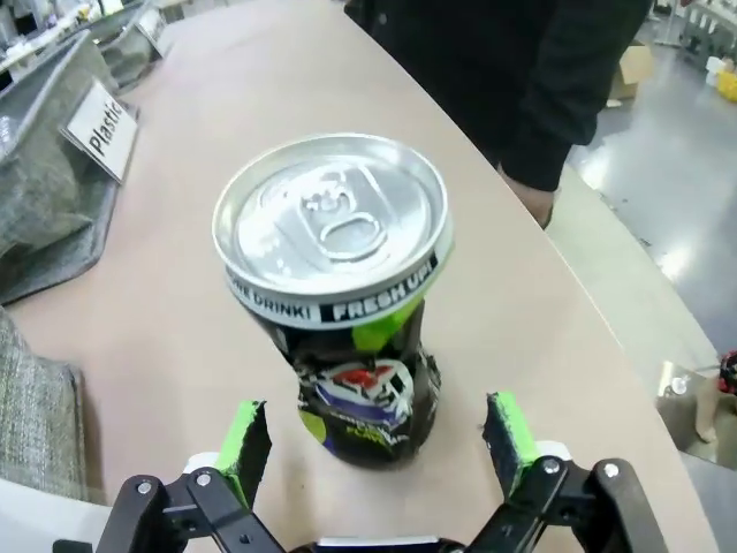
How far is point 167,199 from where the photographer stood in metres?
0.301

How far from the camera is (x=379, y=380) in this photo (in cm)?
12.0

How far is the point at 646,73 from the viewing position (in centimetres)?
166.3

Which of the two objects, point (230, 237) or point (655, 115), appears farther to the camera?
point (655, 115)

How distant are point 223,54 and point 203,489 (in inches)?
22.73

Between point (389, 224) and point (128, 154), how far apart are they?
15.10 inches

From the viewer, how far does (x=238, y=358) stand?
21.3 cm

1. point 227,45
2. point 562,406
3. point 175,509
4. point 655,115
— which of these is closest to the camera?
point 175,509

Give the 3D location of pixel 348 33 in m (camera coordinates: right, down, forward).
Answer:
(-0.029, -0.348, 0.499)

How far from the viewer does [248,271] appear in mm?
85

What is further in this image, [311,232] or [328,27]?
[328,27]

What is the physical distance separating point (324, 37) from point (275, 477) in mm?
538

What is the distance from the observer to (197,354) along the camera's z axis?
216mm

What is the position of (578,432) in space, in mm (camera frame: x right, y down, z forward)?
(102, 71, 175)

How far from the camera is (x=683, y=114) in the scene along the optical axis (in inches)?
70.14

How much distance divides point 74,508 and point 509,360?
222 mm

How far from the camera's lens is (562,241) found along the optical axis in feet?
4.219
